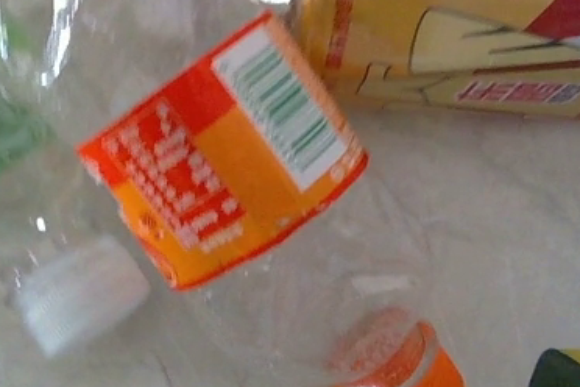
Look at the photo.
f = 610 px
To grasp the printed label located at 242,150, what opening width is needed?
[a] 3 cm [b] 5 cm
[b]
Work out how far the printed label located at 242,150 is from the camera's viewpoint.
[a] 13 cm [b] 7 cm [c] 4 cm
[a]
